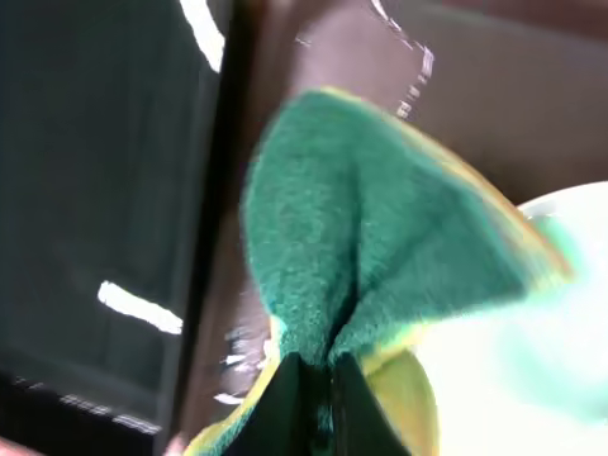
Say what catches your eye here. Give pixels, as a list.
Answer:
- folded green sponge [385,241]

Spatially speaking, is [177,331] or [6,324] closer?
[177,331]

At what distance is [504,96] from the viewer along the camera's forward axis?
0.553 ft

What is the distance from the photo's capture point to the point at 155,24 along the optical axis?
7.96 inches

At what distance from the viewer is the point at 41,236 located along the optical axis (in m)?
0.246

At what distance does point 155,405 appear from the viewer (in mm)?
249

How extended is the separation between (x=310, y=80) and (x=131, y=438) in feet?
0.759

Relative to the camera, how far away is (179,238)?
223 millimetres

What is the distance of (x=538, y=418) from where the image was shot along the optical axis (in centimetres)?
19.0

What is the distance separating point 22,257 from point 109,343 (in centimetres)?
7.5

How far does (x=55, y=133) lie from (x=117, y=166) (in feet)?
0.136

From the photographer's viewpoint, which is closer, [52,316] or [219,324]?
[219,324]

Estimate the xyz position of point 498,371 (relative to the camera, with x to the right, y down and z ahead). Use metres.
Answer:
(0.092, 0.068, 0.190)

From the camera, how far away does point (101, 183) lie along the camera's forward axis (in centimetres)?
22.8

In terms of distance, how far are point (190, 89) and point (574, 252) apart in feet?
0.633

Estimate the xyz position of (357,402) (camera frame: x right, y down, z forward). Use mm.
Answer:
(9, 29, 69)

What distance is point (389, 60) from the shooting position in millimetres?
178

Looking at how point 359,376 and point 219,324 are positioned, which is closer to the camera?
point 359,376
